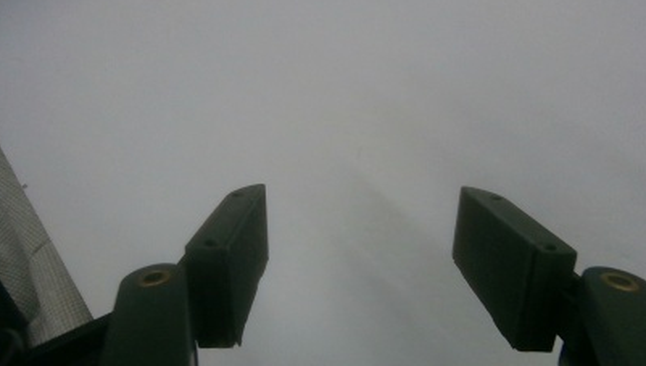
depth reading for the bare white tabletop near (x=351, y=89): 21.3 cm
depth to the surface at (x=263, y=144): 20.5 cm
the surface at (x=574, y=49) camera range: 20.4 cm
